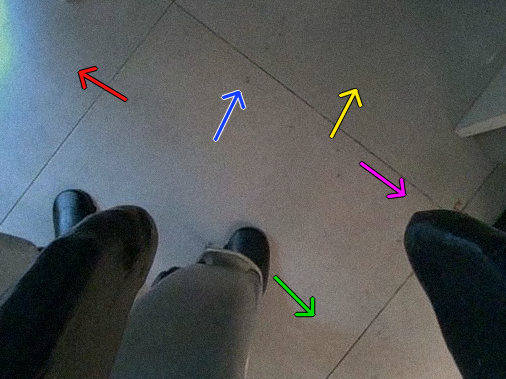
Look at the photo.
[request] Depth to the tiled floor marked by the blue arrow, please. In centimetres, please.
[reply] 63.5
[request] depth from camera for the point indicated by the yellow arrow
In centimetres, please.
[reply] 62.2
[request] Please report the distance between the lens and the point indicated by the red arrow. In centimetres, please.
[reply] 65.4
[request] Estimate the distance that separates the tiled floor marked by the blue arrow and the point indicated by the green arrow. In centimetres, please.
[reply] 36.2
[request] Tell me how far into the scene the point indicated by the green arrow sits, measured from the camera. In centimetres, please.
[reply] 63.7
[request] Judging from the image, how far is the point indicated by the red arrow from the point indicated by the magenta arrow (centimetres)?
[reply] 54.5
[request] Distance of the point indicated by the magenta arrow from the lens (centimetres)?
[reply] 61.8
